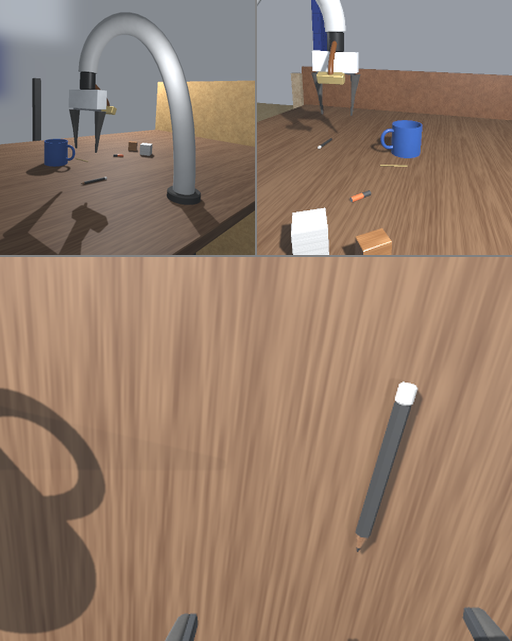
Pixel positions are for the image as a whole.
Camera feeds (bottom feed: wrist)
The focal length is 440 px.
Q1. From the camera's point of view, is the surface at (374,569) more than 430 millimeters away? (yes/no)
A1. No

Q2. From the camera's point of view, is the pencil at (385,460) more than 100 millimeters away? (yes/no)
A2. Yes

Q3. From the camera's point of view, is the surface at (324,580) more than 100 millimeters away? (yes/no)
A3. Yes

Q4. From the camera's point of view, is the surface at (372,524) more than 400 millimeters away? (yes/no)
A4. No

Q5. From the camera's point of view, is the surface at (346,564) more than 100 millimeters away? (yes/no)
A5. Yes

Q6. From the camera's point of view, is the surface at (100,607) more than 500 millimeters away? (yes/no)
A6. No

